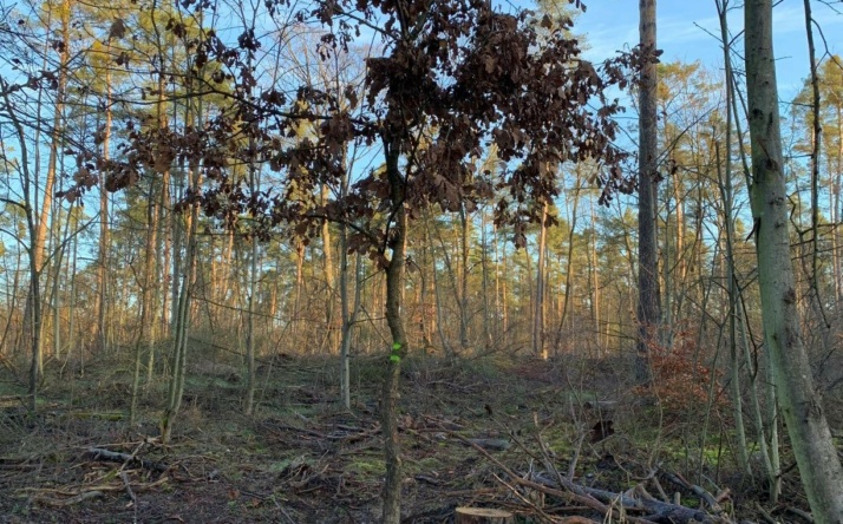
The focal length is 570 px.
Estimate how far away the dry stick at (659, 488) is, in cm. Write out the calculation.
Opposite edges: (652, 475), (667, 502)
Real size ≈ 22.4 cm
Size in the image = √((667 - 652)² + (502 - 475)²) = 31 px
Depth = focal length × real size / size in the image = 570 × 22.4 / 31 = 411.9 cm
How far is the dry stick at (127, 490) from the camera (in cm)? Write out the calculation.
Opposite edges: (121, 470), (136, 509)
Real size ≈ 36.0 cm
Size in the image = √((136 - 121)² + (509 - 470)²) = 42 px
Depth = focal length × real size / size in the image = 570 × 36.0 / 42 = 488.6 cm
